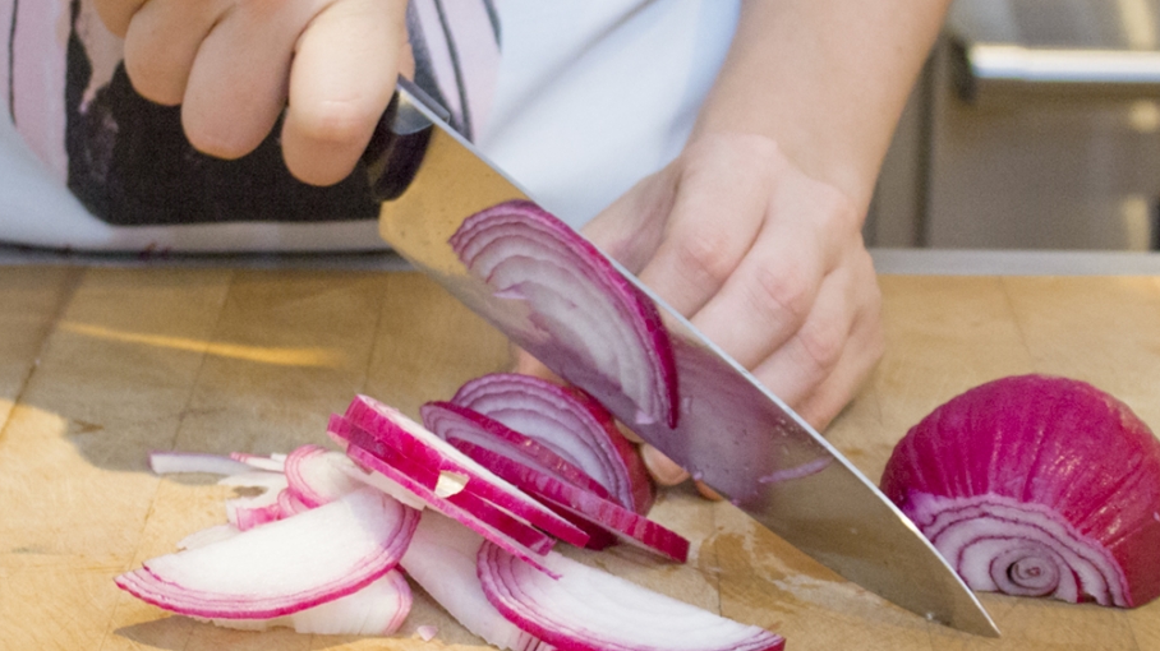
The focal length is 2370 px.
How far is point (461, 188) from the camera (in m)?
0.585
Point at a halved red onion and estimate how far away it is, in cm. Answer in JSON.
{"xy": [1048, 492], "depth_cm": 58.0}
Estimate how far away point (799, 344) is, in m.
0.649
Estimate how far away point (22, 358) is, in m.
0.690
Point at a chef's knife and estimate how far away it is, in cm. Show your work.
Location: (709, 386)
Opposite edges: (371, 146), (995, 633)
Apparent size = sqrt((995 - 371)^2 + (633 - 146)^2) = 792 px
Physical size: about 19.6 cm
Depth = focal length * physical size / apparent size = 2370 * 19.6 / 792 = 58.7 cm
